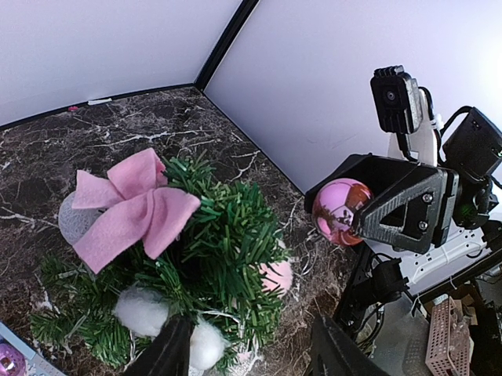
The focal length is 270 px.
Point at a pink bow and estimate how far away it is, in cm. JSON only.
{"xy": [150, 211], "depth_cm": 15.4}
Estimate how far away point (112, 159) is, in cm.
47.3
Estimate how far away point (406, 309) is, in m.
0.664
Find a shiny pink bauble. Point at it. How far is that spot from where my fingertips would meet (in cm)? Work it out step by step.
Where the fingertips would meet: at (250, 331), depth ≈ 9.2 cm
Shiny pink bauble: at (342, 196), depth ≈ 16.8 cm
Forward = object depth - fingertip depth = 16.8 - 9.2 = 7.6 cm
Right of the fingertips ≈ 6.2 cm
Down from the fingertips ≈ -4.9 cm
Straight-line distance = √(forward² + right² + down²) = √(7.6² + 6.2² + (-4.9)²) = 11.0 cm
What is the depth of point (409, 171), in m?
0.172
